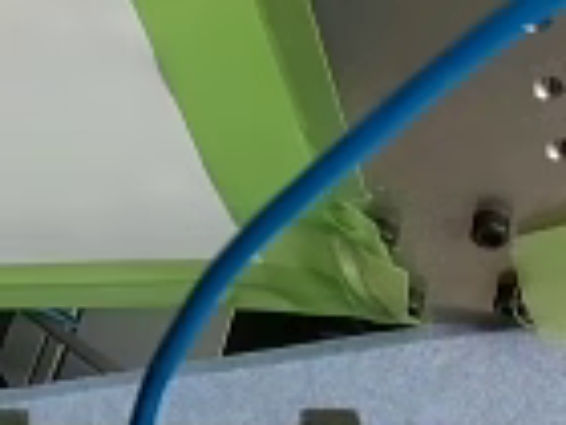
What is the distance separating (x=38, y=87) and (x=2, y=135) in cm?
2.7

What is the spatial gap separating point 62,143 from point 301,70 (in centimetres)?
8.0

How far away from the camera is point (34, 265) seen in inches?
15.81

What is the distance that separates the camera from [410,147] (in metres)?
0.321

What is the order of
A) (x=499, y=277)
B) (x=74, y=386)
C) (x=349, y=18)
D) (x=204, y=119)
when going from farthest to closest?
(x=74, y=386)
(x=499, y=277)
(x=204, y=119)
(x=349, y=18)

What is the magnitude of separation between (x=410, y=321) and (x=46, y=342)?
704 millimetres

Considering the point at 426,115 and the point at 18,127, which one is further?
the point at 18,127

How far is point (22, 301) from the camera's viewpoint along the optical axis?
1.376 ft

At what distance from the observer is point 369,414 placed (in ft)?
1.294

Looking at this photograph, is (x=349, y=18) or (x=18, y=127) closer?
(x=349, y=18)

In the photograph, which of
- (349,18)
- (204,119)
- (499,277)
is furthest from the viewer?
(499,277)

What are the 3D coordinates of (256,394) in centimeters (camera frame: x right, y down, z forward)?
(-0.8, 5.9, 39.4)

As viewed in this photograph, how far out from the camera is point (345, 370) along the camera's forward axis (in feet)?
1.257

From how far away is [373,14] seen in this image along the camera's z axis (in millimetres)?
292

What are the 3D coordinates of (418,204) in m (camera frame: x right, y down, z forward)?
(0.036, -0.002, 0.338)

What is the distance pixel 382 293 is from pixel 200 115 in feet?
0.270

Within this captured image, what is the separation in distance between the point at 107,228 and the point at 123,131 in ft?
0.153

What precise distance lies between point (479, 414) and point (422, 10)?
15.2 cm

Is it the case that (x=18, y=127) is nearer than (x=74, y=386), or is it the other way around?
(x=18, y=127)

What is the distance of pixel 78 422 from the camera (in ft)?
1.306

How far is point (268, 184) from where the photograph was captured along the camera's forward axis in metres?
0.343

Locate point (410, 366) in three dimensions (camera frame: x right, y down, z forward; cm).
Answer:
(3.9, 4.7, 37.8)

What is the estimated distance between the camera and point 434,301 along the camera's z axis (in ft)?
1.205
